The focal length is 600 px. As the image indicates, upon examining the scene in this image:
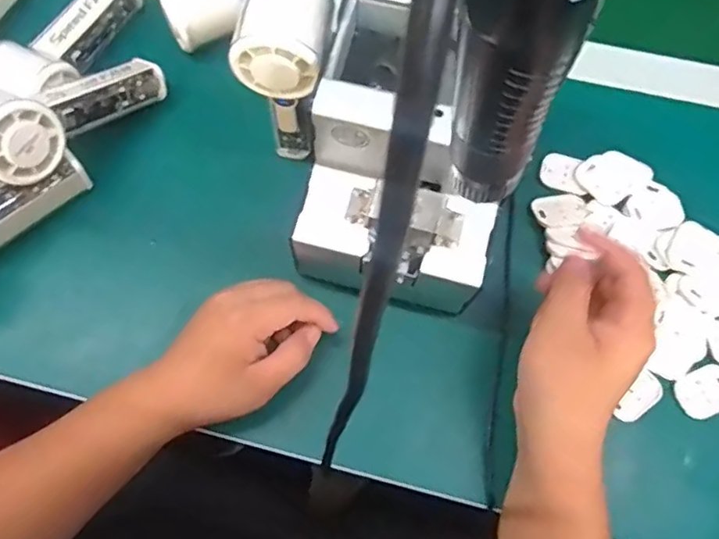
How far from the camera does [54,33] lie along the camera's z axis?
0.470 metres

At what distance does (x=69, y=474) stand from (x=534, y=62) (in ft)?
1.154

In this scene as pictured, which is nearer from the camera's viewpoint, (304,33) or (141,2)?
(304,33)

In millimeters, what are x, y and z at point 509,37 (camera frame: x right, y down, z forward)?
(42, -66, 172)

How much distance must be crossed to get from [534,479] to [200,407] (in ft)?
0.670

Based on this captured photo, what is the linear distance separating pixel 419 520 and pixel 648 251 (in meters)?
0.307

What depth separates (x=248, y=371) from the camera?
1.228ft

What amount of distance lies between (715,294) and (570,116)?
0.255 metres

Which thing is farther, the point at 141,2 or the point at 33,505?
the point at 141,2

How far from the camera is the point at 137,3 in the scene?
49.8 centimetres

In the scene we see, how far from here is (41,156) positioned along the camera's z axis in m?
0.406

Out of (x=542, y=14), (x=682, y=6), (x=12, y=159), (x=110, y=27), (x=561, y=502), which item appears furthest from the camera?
(x=682, y=6)

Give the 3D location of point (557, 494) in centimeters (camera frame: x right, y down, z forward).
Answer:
(10.9, 12.6, 34.7)

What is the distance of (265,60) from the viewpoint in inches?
13.99

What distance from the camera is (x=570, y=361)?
353 mm

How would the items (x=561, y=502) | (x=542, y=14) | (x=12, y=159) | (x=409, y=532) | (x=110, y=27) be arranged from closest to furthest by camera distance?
1. (x=542, y=14)
2. (x=561, y=502)
3. (x=12, y=159)
4. (x=110, y=27)
5. (x=409, y=532)

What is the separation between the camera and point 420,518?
0.559 m

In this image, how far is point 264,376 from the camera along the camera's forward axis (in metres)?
0.379

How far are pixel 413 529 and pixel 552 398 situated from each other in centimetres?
26.7

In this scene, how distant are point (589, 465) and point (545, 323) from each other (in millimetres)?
82

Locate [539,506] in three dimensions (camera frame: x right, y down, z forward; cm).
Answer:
(10.1, 13.5, 35.2)

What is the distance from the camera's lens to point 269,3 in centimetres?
36.9

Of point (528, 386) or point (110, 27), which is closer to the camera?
point (528, 386)
